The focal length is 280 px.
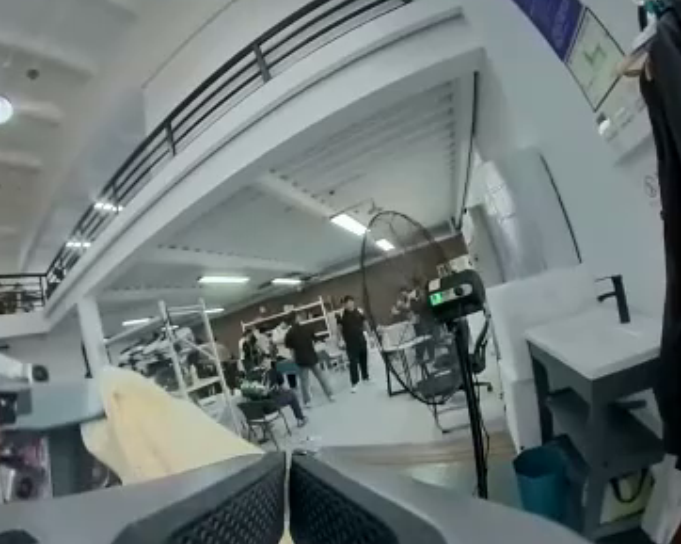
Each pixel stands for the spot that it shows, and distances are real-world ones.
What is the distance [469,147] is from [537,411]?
2.536 meters

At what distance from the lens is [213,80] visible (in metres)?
2.389

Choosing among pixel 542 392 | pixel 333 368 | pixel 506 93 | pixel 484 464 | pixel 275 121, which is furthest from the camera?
pixel 333 368

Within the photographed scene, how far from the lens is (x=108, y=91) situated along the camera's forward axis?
3095mm

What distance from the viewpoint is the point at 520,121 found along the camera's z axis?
151.5cm

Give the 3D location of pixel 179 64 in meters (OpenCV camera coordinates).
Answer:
(-1.820, -2.614, 2.797)

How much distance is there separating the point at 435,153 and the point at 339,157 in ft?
4.084

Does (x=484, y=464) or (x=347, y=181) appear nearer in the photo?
(x=484, y=464)

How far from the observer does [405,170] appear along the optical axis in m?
3.538

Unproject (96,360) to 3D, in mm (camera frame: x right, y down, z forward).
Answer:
(-3585, 1227, 3130)

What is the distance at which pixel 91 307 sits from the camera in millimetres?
3305

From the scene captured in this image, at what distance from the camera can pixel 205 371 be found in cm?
301.5

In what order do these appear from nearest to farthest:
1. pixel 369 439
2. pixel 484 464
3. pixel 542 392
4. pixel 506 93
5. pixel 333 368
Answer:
pixel 484 464
pixel 542 392
pixel 506 93
pixel 369 439
pixel 333 368

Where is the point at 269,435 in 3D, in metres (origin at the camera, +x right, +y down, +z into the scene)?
(-0.849, 2.062, 3.134)

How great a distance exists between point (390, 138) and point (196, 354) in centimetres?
311.5

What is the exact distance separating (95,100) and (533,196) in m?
5.549

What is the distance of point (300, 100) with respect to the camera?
6.138ft

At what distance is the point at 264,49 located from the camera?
226.7 centimetres

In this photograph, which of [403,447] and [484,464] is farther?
[403,447]

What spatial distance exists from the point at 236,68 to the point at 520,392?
3.330 meters

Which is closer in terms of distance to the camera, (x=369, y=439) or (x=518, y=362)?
(x=518, y=362)

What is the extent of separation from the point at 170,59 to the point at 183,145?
1568 millimetres

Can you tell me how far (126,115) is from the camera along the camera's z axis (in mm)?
3115
